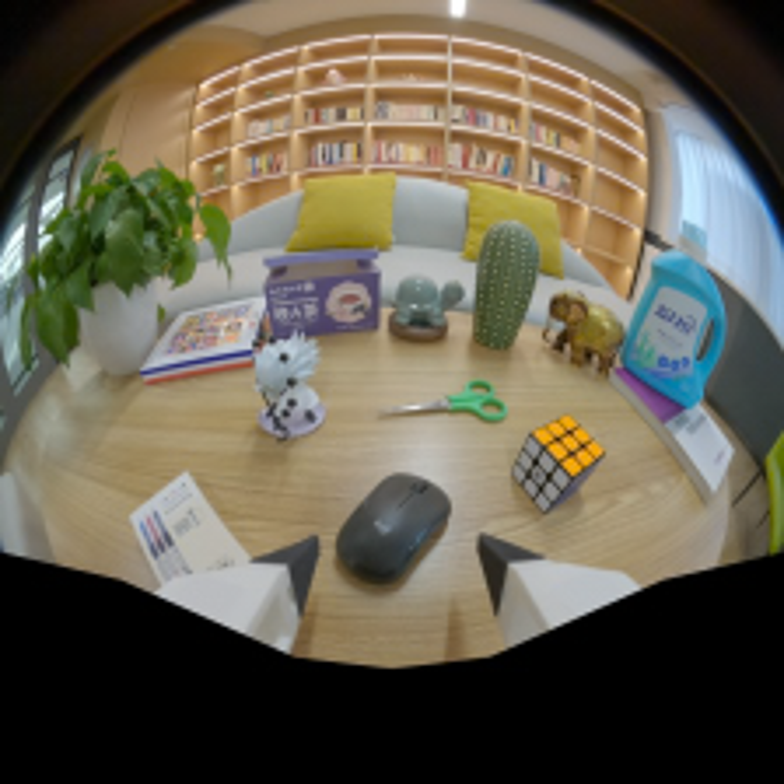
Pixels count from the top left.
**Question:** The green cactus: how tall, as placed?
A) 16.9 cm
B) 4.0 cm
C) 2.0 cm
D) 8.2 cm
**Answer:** A)

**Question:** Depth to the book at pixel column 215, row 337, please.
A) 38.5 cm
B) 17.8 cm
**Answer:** A)

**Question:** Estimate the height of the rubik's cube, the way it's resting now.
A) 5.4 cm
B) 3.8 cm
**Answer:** A)

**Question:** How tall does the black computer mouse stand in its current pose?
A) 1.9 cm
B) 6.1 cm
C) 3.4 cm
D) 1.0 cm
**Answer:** C)

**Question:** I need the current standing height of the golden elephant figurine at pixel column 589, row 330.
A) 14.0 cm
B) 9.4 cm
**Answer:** B)

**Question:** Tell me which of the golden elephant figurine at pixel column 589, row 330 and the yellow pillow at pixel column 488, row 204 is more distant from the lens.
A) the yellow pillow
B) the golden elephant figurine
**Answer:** A)

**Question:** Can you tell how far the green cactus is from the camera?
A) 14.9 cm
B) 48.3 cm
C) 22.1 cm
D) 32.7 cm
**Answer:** D)

